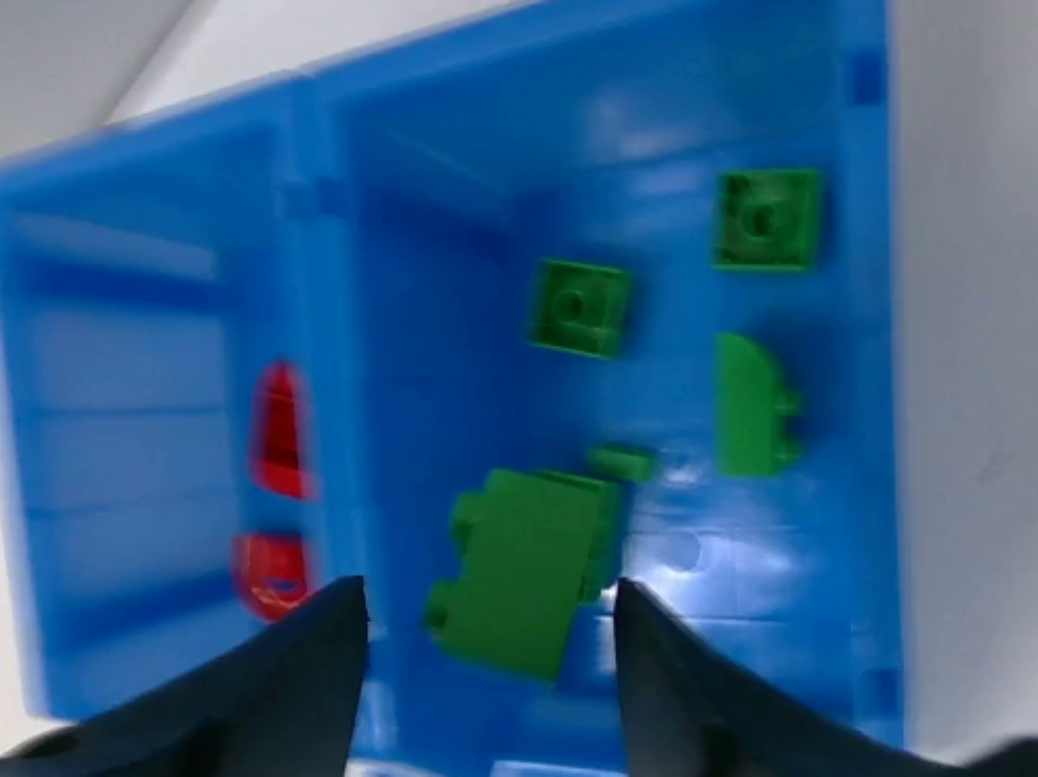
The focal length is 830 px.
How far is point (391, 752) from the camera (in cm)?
24.6
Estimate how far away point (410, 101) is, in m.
0.234
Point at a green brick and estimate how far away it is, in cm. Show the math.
Pixel: (767, 206)
Edge pixels: (719, 221), (818, 221)
Size in the image = 818 − 719 = 99 px
Real size ≈ 3.3 cm
Depth = focal length × real size / size in the image = 830 × 3.3 / 99 = 27.7 cm
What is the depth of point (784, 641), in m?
0.301
